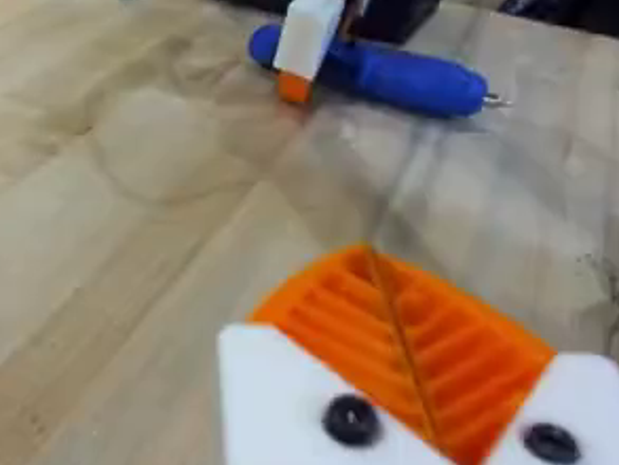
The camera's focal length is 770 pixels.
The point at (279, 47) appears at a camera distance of 62 cm.
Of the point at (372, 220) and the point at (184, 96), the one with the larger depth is the point at (184, 96).
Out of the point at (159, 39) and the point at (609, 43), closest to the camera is the point at (159, 39).
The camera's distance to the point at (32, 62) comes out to 65 cm.
